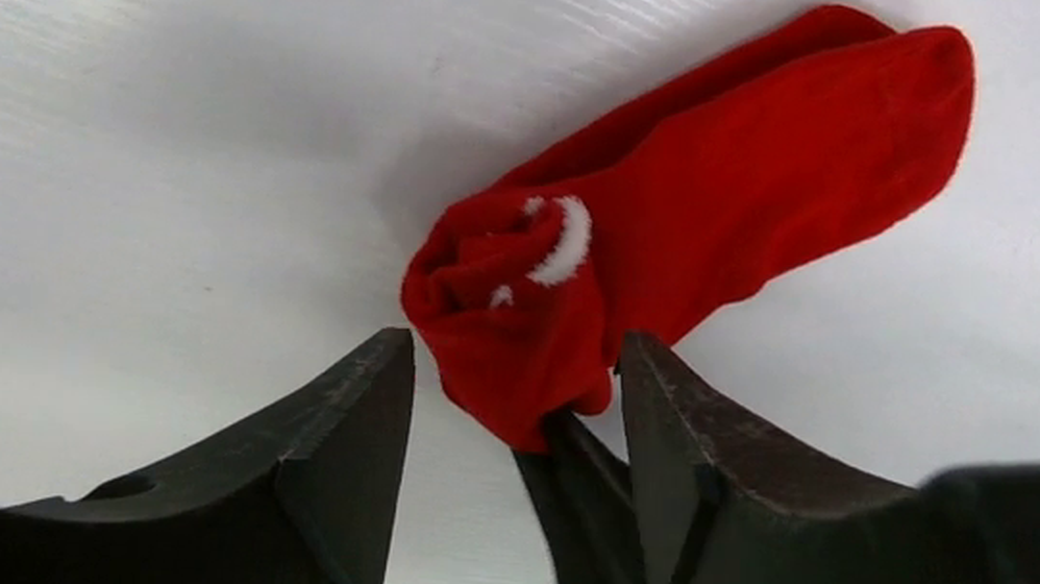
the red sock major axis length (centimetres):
15.2
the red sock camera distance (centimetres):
19.5
